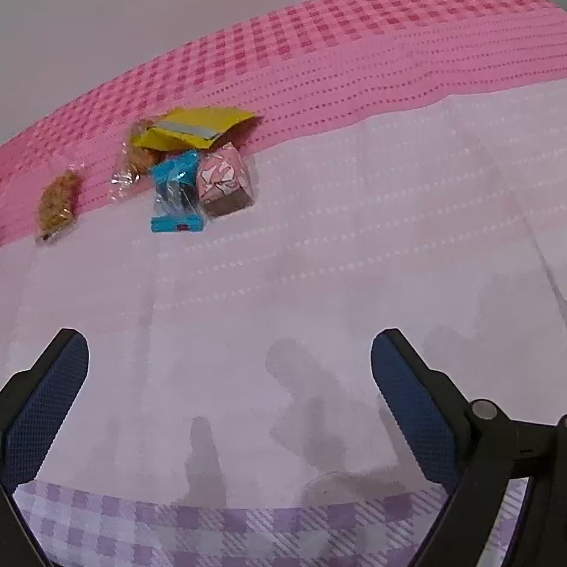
### So if the yellow packet near (x=195, y=128) were to go to where the blue packet near (x=175, y=197) is, what's that move in the camera's left/right, up/down and forward/back? Round it.
Left by 1 centimeter, then down by 6 centimeters, then back by 3 centimeters

### What displacement of the pink cube near (x=225, y=182), in camera-frame left/right, up/down and forward/back, would make it coincide with the yellow packet near (x=195, y=128)? Round it.
Left by 3 centimeters, then up by 5 centimeters, then forward by 5 centimeters

### Check this for me: is the pink cube near (x=225, y=182) narrower than 2 centimeters?
No

